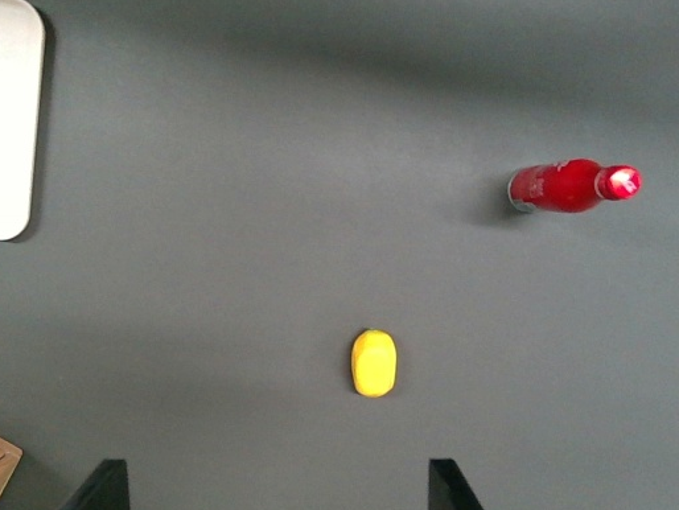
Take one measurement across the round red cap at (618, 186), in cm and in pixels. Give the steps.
Physical size ≈ 2.8 cm
Edges: (618, 165), (618, 200)
Size in pixels = 200 − 165 = 35 px
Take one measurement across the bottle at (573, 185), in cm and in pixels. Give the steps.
Physical size ≈ 4.7 cm
Edges: (573, 160), (573, 212)
Size in pixels = 212 − 160 = 52 px
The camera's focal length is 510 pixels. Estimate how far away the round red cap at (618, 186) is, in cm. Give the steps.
Depth = focal length × physical size ÷ size in pixels = 510 × 2.8 ÷ 35 = 40.8 cm
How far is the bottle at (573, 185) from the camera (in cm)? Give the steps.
Depth = focal length × physical size ÷ size in pixels = 510 × 4.7 ÷ 52 = 46.1 cm
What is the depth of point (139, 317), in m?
0.611
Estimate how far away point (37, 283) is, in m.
0.604
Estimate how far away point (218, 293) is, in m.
0.606
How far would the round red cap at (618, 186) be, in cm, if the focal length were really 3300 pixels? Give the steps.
Depth = focal length × physical size ÷ size in pixels = 3300 × 2.8 ÷ 35 = 264.0 cm
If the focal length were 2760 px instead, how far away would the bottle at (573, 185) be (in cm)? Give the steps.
Depth = focal length × physical size ÷ size in pixels = 2760 × 4.7 ÷ 52 = 249.5 cm
